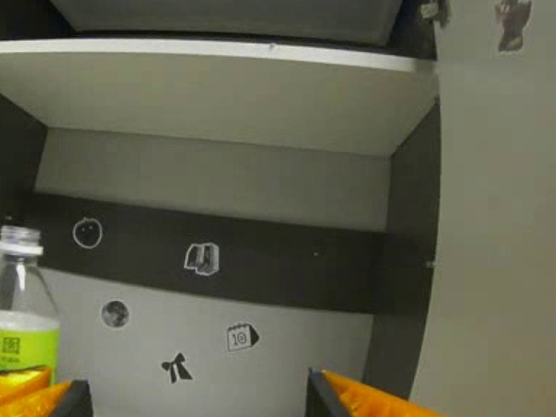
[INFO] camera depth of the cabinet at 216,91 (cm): 44
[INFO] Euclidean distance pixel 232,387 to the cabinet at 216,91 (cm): 40
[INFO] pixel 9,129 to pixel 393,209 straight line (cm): 49
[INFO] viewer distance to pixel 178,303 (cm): 56
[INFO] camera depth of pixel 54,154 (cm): 59
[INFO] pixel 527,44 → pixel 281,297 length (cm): 44
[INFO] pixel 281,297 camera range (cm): 56
